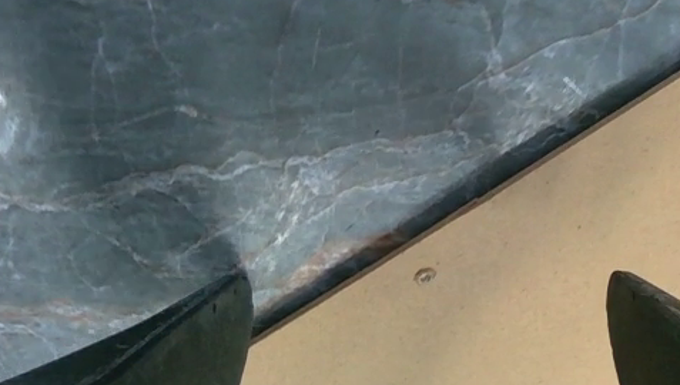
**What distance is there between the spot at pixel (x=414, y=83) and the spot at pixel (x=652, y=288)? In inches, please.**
about 2.6in

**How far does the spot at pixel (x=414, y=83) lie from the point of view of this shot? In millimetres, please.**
about 136mm

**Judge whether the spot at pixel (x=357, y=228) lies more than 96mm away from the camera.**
yes

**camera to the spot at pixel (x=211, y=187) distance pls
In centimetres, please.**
about 13.9cm

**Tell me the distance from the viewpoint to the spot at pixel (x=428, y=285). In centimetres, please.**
about 16.9cm

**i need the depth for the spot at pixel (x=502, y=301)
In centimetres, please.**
about 18.1cm

